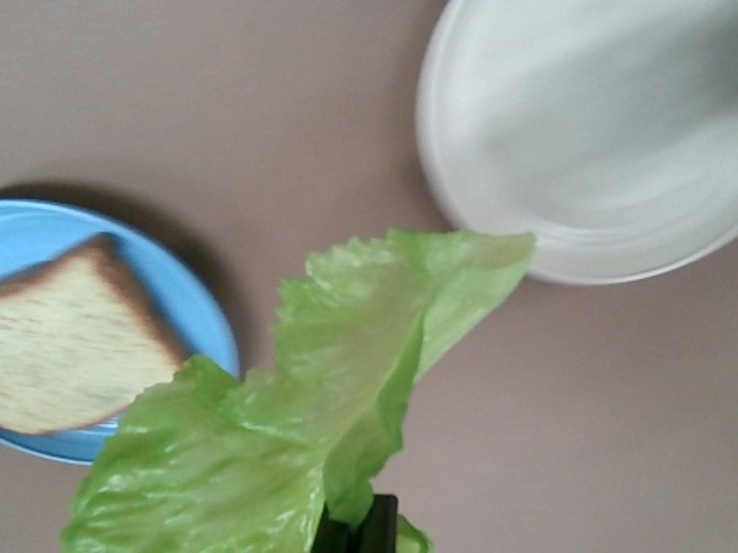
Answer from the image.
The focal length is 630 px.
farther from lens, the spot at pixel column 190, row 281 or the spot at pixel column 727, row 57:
the spot at pixel column 190, row 281
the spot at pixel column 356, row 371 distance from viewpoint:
15.1 cm
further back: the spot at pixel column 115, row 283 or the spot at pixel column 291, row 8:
the spot at pixel column 115, row 283
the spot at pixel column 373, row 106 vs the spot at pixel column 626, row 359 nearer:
the spot at pixel column 373, row 106
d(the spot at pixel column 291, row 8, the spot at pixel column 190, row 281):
15.6 cm
